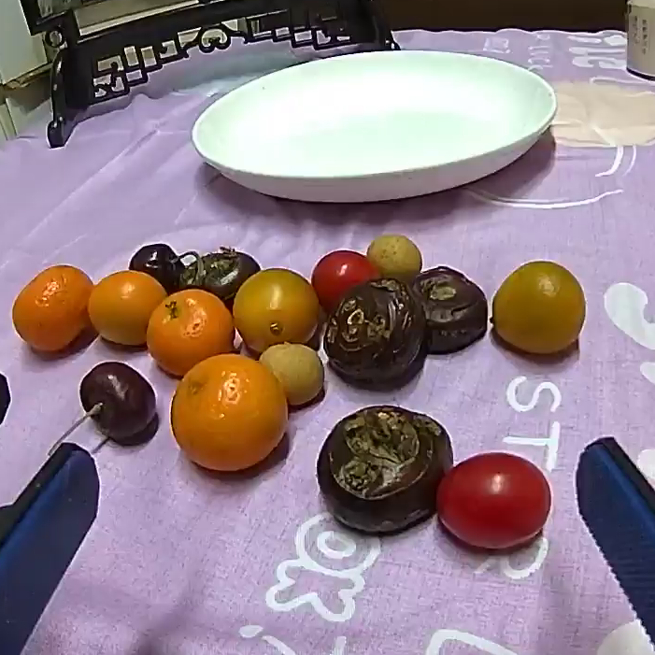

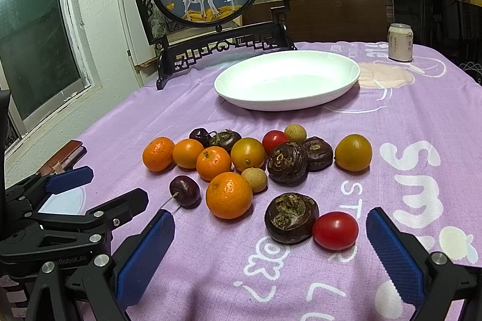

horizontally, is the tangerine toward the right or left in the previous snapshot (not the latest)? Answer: Left
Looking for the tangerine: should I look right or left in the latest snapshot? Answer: Left
